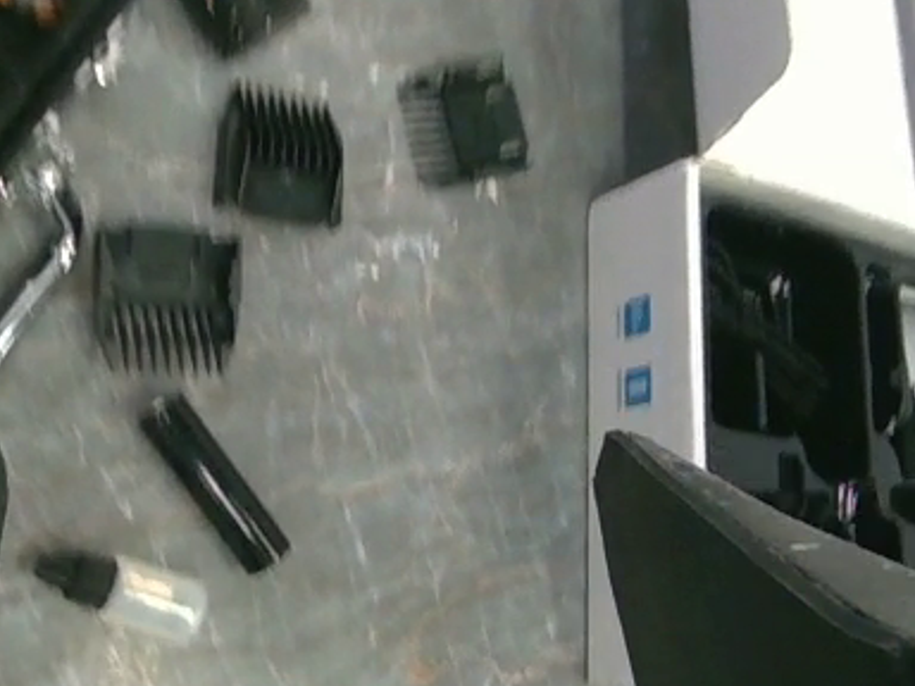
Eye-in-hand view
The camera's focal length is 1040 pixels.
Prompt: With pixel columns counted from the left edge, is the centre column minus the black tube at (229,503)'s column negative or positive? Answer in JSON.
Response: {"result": "positive"}

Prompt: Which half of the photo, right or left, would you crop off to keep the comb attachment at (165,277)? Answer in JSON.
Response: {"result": "right"}

